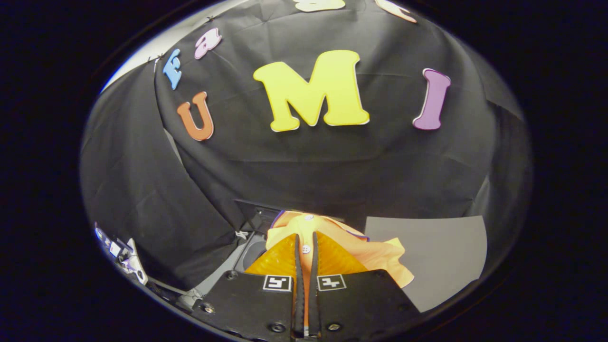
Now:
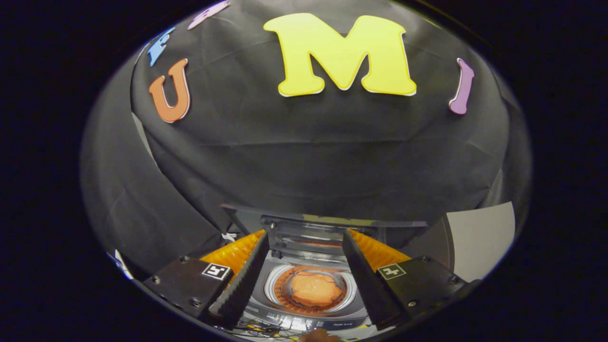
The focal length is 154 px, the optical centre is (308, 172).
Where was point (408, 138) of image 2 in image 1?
[371, 156]
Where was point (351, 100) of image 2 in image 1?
[320, 131]
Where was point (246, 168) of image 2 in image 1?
[256, 177]
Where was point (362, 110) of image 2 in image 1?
[328, 139]
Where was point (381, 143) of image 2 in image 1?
[348, 160]
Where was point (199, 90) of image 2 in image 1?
[218, 122]
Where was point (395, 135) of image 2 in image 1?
[359, 154]
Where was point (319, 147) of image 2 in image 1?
[303, 164]
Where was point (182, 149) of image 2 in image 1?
[208, 161]
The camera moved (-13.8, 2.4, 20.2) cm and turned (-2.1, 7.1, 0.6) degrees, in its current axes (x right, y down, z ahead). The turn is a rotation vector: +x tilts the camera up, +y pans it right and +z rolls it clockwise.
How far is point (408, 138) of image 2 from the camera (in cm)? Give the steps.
Match in image 1: (371, 156)
Lens distortion: too large to triangulate
Depth: about 39.7 cm
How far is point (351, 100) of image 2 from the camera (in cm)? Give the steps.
Match in image 1: (320, 131)
Lens distortion: too large to triangulate
Depth: about 34.5 cm
